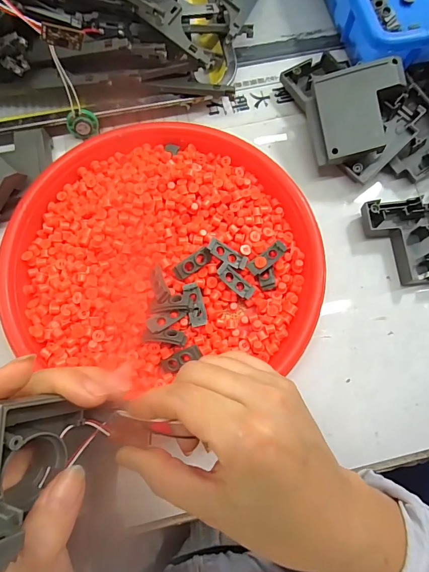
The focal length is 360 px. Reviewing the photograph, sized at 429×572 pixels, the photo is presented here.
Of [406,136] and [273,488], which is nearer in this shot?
[273,488]

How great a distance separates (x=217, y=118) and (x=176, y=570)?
1.283 ft

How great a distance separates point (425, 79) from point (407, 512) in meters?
0.392

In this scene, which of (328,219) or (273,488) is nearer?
(273,488)

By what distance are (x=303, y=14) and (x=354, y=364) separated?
0.383 meters

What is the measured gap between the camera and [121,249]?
294 mm

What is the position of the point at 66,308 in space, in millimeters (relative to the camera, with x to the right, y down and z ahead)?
(-114, 18, 279)

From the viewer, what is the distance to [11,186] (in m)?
0.299

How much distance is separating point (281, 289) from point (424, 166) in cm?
18.8

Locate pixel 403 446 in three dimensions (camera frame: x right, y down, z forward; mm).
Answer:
(148, 125, 283)

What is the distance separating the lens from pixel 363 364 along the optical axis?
0.302 meters

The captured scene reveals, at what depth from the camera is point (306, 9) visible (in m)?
0.407

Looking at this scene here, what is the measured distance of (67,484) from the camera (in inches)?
5.90

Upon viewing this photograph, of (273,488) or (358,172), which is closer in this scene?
(273,488)

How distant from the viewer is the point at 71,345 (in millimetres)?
276

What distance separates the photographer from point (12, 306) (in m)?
0.279

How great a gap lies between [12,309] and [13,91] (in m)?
0.215

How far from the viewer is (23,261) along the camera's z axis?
0.299m

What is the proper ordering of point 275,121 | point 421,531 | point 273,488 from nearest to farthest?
point 273,488
point 421,531
point 275,121

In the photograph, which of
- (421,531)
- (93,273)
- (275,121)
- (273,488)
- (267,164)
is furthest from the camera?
(275,121)

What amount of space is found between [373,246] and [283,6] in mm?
297

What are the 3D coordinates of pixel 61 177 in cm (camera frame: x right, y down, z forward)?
(-13.3, -9.4, 31.5)

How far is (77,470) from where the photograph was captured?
0.501 feet
